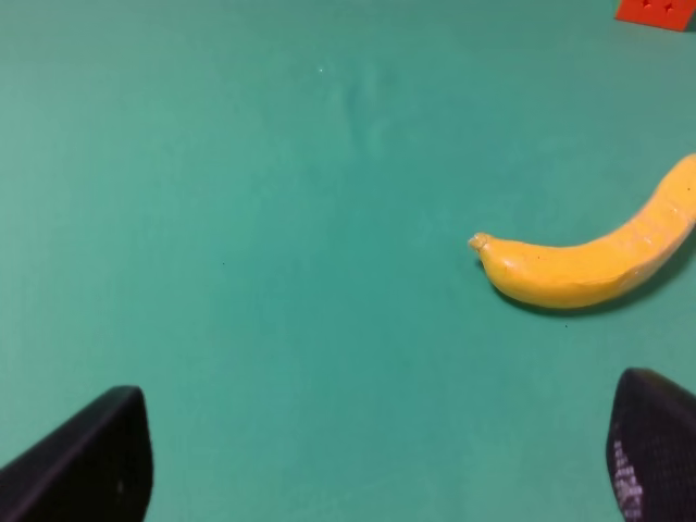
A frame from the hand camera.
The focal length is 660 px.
What's the straight distance from the surface at x=635, y=62 over to the banana at x=587, y=266? Roughly is fine.
Answer: Approximately 23 cm.
Between the surface at x=377, y=210 and the surface at x=201, y=415, how far is it? Roughly is fine.
Answer: Best guess: 17 cm.
Ranking the surface at x=259, y=169 and the banana at x=587, y=266 by distance from the camera, which comes out farther?
Answer: The surface at x=259, y=169 sits farther back.
Is the surface at x=34, y=74 farther from the camera than the surface at x=451, y=505?
Answer: Yes.
What's the camera's distance to the surface at x=201, y=415? Roughly is fine.
Answer: Estimated at 35 cm.
How far away does the surface at x=635, y=62 sit from the point where this was shot? Roughly is fine.
Answer: That's 52 cm.
Relative to the camera, is the surface at x=377, y=210 nearer than the surface at x=172, y=425?
Answer: No.
